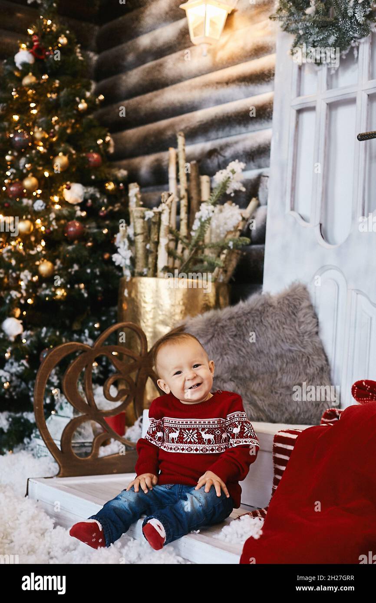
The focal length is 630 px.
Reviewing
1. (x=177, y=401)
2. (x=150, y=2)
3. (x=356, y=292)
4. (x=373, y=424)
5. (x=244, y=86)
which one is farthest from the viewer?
(x=150, y=2)

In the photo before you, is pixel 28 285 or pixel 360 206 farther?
pixel 28 285

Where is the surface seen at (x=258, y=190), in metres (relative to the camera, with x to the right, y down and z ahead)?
(0.34, -0.53, 3.01)

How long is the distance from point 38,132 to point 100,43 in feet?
3.80

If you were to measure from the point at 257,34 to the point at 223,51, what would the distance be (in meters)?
0.24

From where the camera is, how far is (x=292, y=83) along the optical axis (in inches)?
101

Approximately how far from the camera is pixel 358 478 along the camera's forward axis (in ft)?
4.91

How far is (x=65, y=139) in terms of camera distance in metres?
3.42

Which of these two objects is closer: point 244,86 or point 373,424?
point 373,424

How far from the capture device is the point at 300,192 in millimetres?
2535

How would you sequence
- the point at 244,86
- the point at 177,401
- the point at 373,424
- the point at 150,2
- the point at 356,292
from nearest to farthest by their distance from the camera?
the point at 373,424 < the point at 177,401 < the point at 356,292 < the point at 244,86 < the point at 150,2

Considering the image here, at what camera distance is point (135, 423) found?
2623 mm

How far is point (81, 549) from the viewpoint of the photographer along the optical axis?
1801 mm

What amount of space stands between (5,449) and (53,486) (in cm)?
102

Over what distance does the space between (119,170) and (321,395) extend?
2.06 metres

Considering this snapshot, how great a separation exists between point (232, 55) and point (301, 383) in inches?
72.3

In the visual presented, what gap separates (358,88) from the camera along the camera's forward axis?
90.2 inches

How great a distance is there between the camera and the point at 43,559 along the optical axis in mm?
1787

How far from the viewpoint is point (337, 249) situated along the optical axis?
2.32 metres

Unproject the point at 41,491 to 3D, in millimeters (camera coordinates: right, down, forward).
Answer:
(-516, 668, 2193)

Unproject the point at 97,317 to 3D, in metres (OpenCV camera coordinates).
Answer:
(-0.51, 0.09, 3.53)

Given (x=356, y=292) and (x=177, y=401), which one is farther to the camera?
(x=356, y=292)

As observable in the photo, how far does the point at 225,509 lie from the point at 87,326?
1.83m
